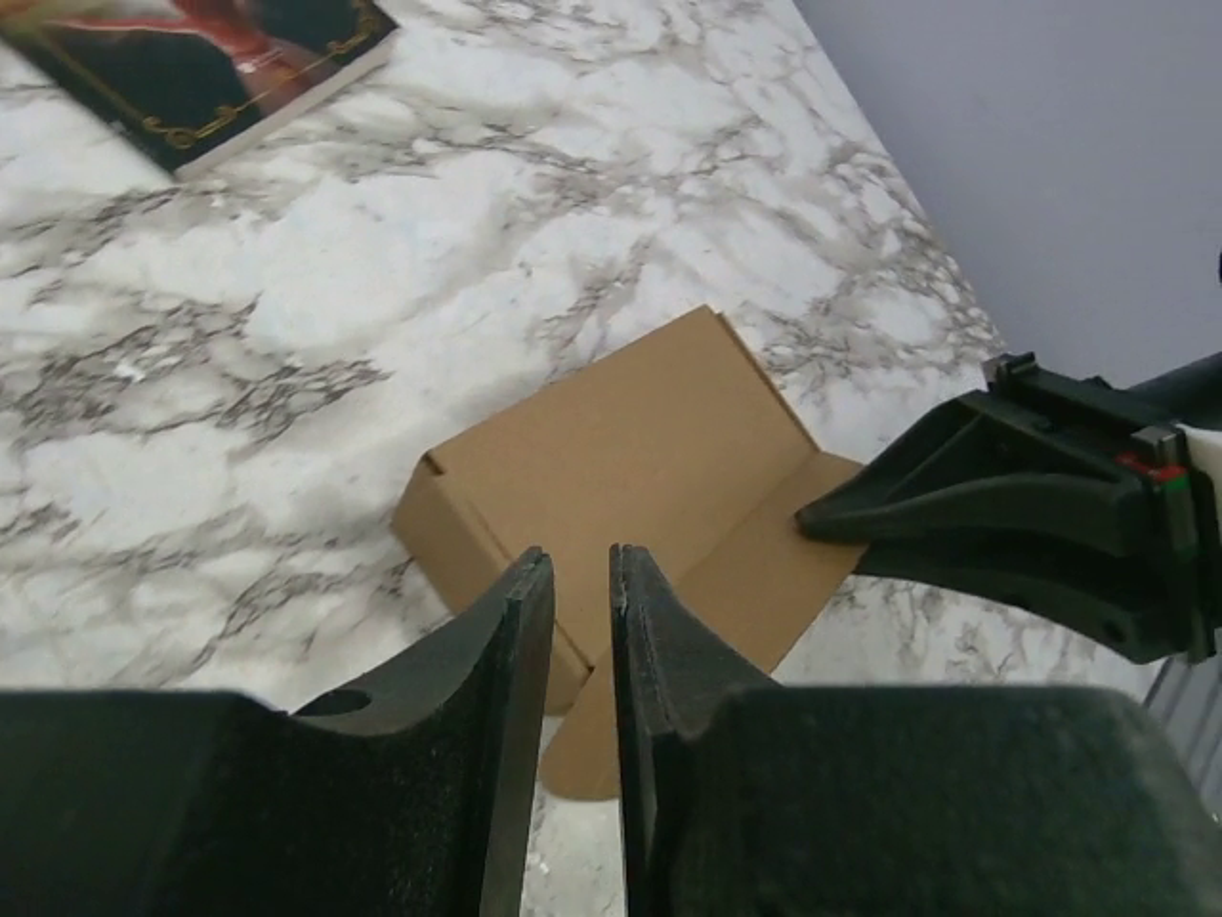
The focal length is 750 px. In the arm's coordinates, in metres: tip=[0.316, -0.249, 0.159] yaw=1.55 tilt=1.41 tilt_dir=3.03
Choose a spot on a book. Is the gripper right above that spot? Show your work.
Book: pixel (197, 77)
Where the gripper would land: (375, 701)
Gap right in the picture ≈ -0.116 m
Gap up in the picture ≈ 0.236 m
Picture right, in the arm's axes = (cos(yaw), sin(yaw)) = (cos(1.55), sin(1.55)) = (0.021, 1.000)
Picture up, in the arm's axes = (-sin(yaw), cos(yaw)) = (-1.000, 0.021)
Move = gap right × picture right + gap up × picture up = -0.116 × (0.021, 1.000) + 0.236 × (-1.000, 0.021) = (-0.238, -0.111) m
Goal = tip + move = (0.316, -0.249) + (-0.238, -0.111) = (0.078, -0.360) m
Length of the move = √((-0.238)² + (-0.111)²) = 0.263 m
Lined up (within 0.02 m)? 0.263 ≥ 0.02, so no
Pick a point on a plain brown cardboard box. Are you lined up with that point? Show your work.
Plain brown cardboard box: pixel (669, 447)
Where the gripper would land: (375, 701)
Gap right in the picture ≈ 0.091 m
Gap up in the picture ≈ 0.102 m
Picture right, in the arm's axes = (cos(yaw), sin(yaw)) = (cos(1.55), sin(1.55)) = (0.021, 1.000)
Picture up, in the arm's axes = (-sin(yaw), cos(yaw)) = (-1.000, 0.021)
Move = gap right × picture right + gap up × picture up = 0.091 × (0.021, 1.000) + 0.102 × (-1.000, 0.021) = (-0.100, 0.093) m
Goal = tip + move = (0.316, -0.249) + (-0.100, 0.093) = (0.216, -0.156) m
Length of the move = √((-0.100)² + 0.093²) = 0.137 m
Lined up (within 0.02 m)? 0.137 ≥ 0.02, so no
